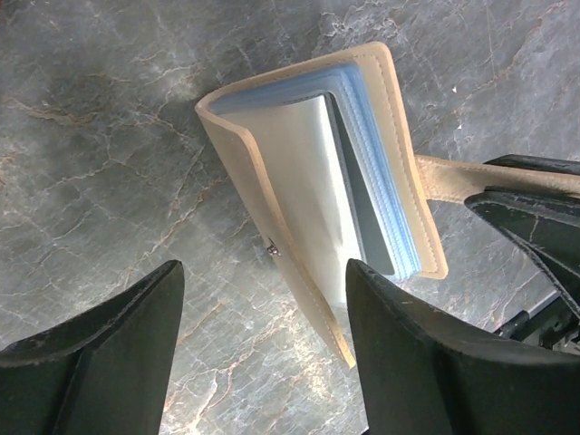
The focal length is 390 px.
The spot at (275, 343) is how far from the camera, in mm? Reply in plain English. The camera is separated from the spot at (275, 343) by 229 mm.
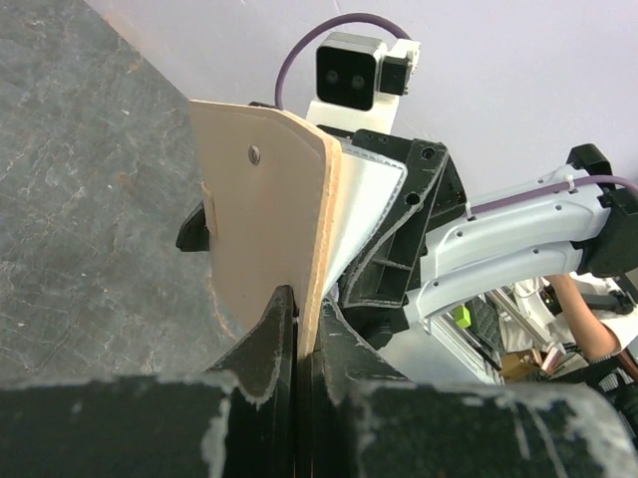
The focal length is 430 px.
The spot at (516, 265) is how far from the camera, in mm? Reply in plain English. The camera is separated from the spot at (516, 265) by 455 mm.
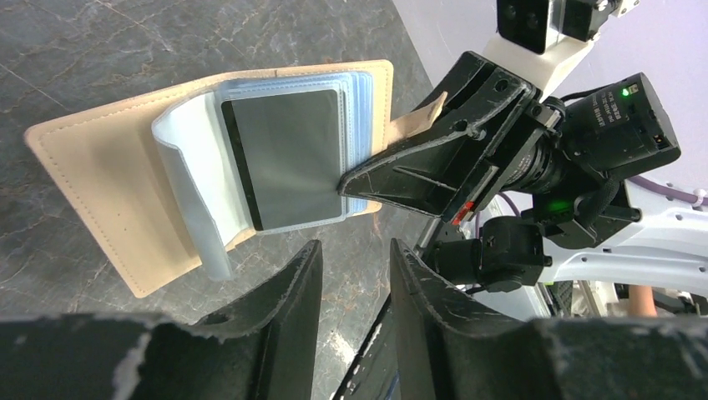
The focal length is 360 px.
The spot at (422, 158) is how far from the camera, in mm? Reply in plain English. The camera is separated from the spot at (422, 158) by 223 mm.
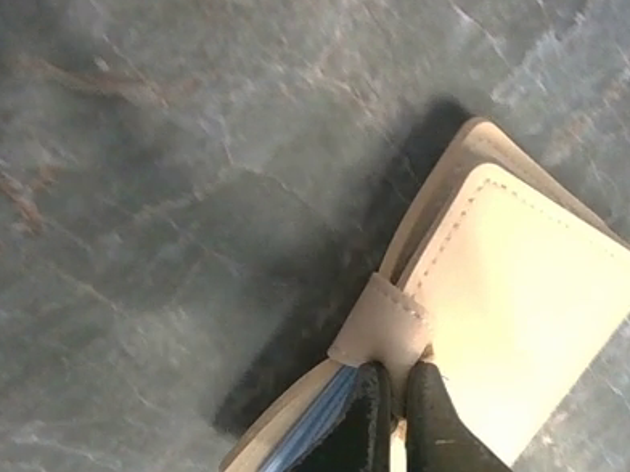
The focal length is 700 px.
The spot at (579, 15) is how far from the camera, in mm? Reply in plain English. The camera is separated from the spot at (579, 15) by 155 mm.
